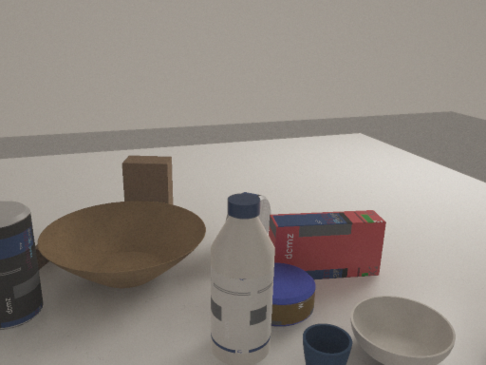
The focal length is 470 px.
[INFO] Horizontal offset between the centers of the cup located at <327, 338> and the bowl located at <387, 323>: 8.2 centimeters
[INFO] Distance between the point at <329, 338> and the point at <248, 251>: 12.9 centimeters
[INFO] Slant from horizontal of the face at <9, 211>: 0 degrees
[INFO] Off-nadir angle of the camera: 71 degrees
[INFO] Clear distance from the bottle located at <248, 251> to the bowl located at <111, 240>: 7.1 centimeters
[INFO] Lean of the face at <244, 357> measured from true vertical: 0 degrees
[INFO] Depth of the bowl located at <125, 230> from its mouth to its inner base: 5.3 centimeters
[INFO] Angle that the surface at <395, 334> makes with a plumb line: 89 degrees
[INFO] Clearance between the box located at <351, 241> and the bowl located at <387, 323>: 9.3 centimeters
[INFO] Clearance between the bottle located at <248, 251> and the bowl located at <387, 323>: 7.9 centimeters
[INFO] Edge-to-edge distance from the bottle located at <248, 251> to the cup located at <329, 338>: 3.3 centimeters
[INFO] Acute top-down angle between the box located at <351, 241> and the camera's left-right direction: 9 degrees
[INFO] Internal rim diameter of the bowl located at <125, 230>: 20.0 centimeters
